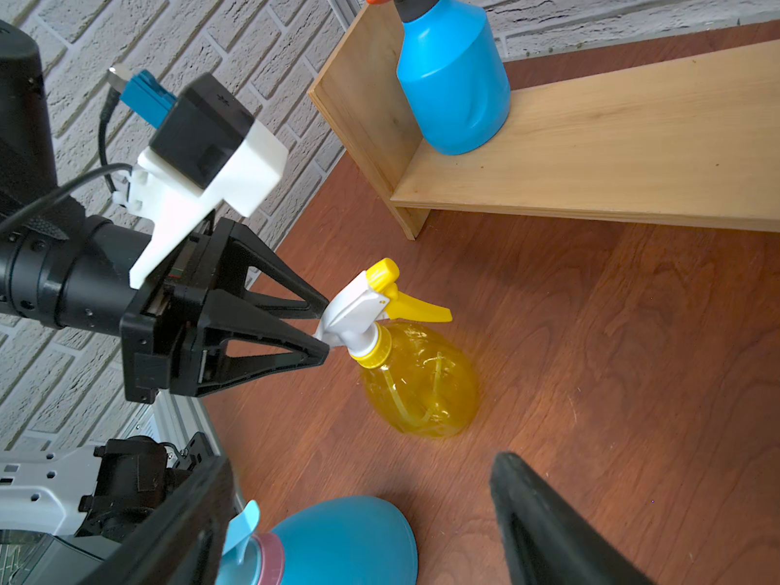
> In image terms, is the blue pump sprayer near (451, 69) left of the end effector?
Nope
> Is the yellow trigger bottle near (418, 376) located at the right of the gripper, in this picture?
Yep
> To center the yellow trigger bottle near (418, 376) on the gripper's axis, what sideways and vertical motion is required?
Right 1.6 inches, down 3.3 inches
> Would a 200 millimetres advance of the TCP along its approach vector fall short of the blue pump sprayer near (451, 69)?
Yep
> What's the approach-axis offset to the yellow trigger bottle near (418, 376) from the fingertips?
5.4 inches
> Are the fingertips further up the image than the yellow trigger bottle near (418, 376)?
Nope
